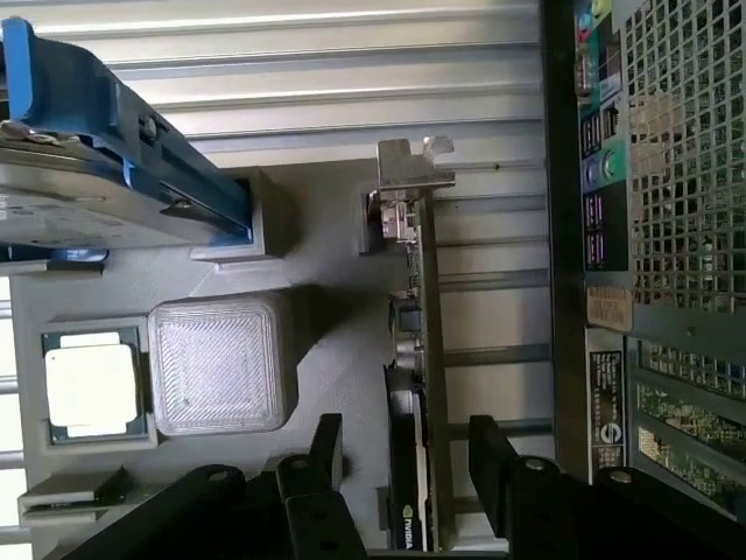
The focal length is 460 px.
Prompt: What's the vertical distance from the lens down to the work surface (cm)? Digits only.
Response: 23.5

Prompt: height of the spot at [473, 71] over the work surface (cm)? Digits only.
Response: 0.0

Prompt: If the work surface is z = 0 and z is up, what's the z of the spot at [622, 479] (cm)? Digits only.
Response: 13.9

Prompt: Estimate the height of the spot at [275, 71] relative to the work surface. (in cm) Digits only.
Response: 0.0

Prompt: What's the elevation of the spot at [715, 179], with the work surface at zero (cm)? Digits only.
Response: 10.2

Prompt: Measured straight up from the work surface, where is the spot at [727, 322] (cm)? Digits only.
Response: 10.3

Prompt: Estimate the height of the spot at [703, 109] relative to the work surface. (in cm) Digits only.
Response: 9.9

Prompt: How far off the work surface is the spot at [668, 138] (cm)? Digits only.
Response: 8.2

